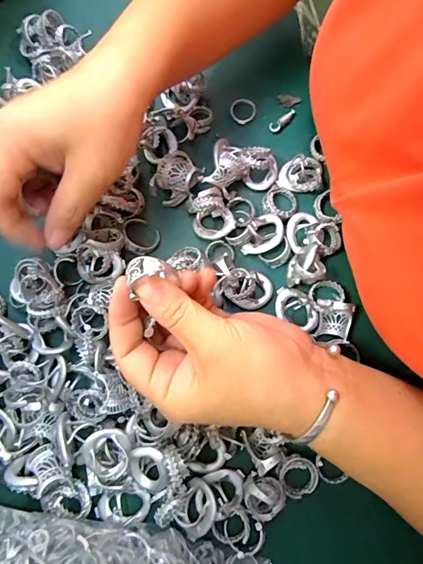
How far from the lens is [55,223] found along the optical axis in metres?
0.235

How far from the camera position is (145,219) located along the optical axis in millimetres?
315

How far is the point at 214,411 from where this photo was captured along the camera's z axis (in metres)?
0.197

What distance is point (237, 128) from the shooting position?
1.106 ft

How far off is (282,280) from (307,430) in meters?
0.130

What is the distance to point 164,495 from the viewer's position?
255 millimetres

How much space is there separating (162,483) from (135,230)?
7.06 inches

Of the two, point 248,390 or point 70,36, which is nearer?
point 248,390

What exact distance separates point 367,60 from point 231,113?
15.6 cm

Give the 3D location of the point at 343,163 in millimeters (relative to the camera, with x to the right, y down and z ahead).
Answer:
(78, -70, 237)

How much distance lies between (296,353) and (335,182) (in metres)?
0.116

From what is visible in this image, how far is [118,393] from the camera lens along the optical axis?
26.5cm

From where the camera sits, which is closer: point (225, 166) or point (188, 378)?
point (188, 378)

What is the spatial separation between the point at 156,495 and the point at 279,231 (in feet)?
0.658

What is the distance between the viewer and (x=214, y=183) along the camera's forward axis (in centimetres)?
30.1

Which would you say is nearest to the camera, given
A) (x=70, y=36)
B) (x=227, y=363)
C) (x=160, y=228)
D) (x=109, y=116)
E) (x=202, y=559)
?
(x=227, y=363)

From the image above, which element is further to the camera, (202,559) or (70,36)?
(70,36)

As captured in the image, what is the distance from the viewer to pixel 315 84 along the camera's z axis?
9.86 inches

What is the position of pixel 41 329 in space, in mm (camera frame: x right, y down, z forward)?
(-121, 34, 285)

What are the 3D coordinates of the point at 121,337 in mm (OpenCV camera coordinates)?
(-47, 28, 206)

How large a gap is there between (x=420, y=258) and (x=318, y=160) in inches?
6.42

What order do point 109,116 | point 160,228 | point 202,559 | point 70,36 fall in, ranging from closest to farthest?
1. point 109,116
2. point 202,559
3. point 160,228
4. point 70,36

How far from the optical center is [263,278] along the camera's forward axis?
0.987 ft
